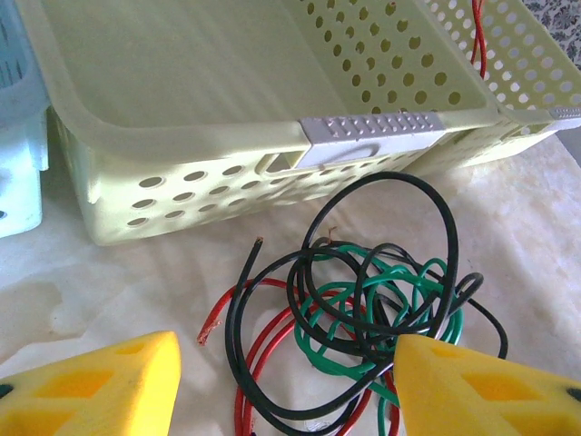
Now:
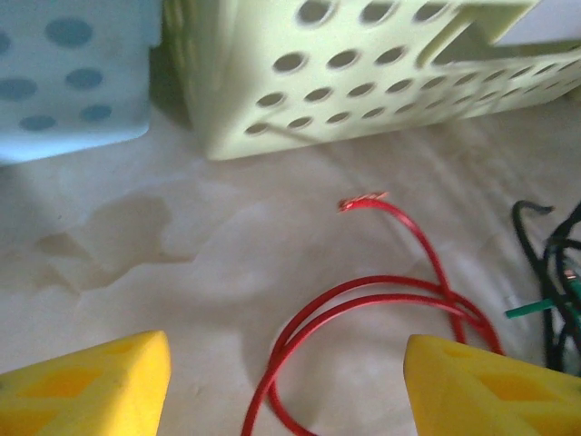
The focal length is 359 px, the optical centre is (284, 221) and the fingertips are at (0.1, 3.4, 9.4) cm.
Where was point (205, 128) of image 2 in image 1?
[90, 224]
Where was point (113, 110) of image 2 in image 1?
[7, 213]
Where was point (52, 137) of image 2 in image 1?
out of view
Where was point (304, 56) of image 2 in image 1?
[161, 178]
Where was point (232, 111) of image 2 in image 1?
[110, 214]
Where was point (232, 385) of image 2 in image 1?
out of view
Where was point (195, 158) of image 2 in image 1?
[85, 244]
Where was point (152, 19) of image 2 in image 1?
[40, 155]
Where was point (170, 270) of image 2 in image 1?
[59, 346]
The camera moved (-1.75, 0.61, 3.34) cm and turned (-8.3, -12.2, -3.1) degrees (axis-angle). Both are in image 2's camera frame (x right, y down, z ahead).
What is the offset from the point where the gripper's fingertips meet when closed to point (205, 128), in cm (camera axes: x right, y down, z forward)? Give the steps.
In image 1: (90, 224)
Lens distortion: small
Corrected for the turn = (90, 224) rotated by (8.3, 12.2, 3.1) degrees = (180, 166)
Parallax in y = 166 − 128 = 38 px
Pixels from centre = 166 − 221 = -55 px
Depth = (focal length × move down − pixels from centre × move ahead) ÷ parallax = (359 × 0.61 − (-55) × 3.34) ÷ 38 = (218.99 − (-183.7)) ÷ 38 = 402.69 ÷ 38 = 10.6 cm
Right of the camera = (x − centre x) × depth ÷ focal length = (205 − 284) × 10.6 ÷ 359 = -2.3 cm
Down from the camera = (y − centre y) × depth ÷ focal length = (128 − 221) × 10.6 ÷ 359 = -2.7 cm
From the fingertips = (right, down, depth) − fingertips = (-2.3, -2.7, 10.6) − (0.1, 3.4, 9.4) = (-2.4, -6.1, 1.2) cm
Between the fingers? no
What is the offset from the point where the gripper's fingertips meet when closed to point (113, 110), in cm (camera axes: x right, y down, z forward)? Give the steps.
In image 1: (7, 213)
Lens distortion: small
Corrected for the turn = (7, 213) rotated by (8.3, 12.2, 3.1) degrees = (112, 153)
Parallax in y = 153 − 110 = 43 px
Pixels from centre = 153 − 221 = -68 px
Depth = (focal length × move down − pixels from centre × move ahead) ÷ parallax = (359 × 0.61 − (-68) × 3.34) ÷ 43 = (218.99 − (-227.12)) ÷ 43 = 446.11 ÷ 43 = 10.4 cm
Right of the camera = (x − centre x) × depth ÷ focal length = (113 − 284) × 10.4 ÷ 359 = -5.0 cm
Down from the camera = (y − centre y) × depth ÷ focal length = (110 − 221) × 10.4 ÷ 359 = -3.2 cm
From the fingertips = (right, down, depth) − fingertips = (-5.0, -3.2, 10.4) − (0.1, 3.4, 9.4) = (-5.1, -6.6, 1.0) cm
Between the fingers? no
